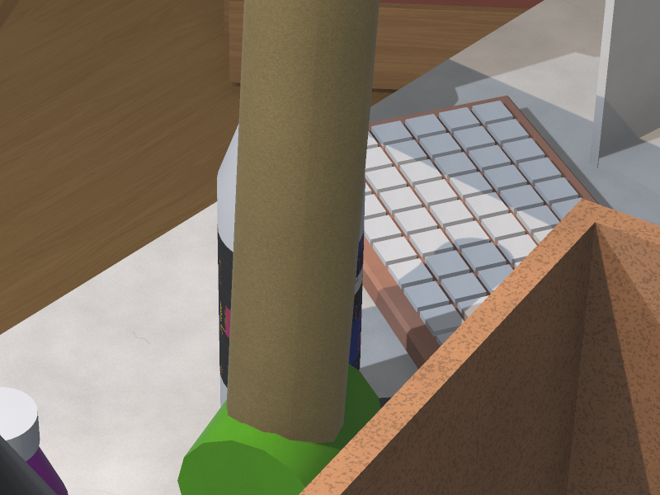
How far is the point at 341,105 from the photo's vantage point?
0.725m

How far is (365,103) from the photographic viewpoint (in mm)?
736

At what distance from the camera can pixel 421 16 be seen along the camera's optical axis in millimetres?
2377

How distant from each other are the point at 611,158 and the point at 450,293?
0.159 meters

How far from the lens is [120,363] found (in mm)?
1039

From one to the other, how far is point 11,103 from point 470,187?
1.362m

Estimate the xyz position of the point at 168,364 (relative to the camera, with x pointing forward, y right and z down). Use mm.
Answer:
(1039, -74, 53)

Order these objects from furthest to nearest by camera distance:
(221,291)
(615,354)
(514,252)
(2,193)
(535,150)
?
(2,193) > (535,150) > (514,252) > (221,291) > (615,354)

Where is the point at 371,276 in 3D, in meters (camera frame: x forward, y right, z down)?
(1.074, 0.020, 0.014)

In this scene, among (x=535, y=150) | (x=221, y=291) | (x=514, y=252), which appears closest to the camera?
(x=221, y=291)

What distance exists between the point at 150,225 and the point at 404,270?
46.97 inches

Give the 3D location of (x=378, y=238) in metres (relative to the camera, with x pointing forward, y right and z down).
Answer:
(1.093, 0.023, -0.004)

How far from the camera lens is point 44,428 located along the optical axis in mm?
1002

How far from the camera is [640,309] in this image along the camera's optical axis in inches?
30.06

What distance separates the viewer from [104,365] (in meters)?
1.038

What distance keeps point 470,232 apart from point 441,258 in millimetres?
26

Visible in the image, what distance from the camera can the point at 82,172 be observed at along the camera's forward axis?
232.0 cm

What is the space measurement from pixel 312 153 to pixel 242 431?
12.4 cm

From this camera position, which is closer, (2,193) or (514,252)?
(514,252)

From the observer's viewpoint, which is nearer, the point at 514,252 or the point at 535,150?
the point at 514,252

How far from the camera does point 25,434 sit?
0.789 m

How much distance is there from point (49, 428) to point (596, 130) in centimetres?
33.7
